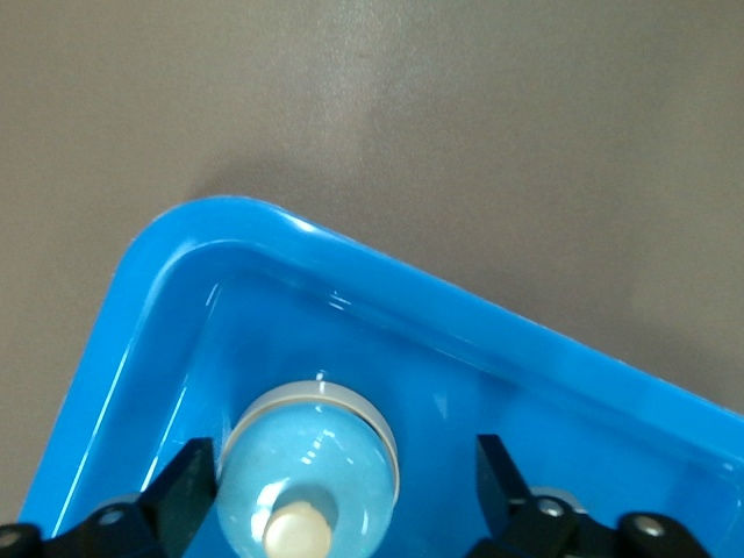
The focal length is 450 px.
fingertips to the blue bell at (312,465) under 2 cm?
no
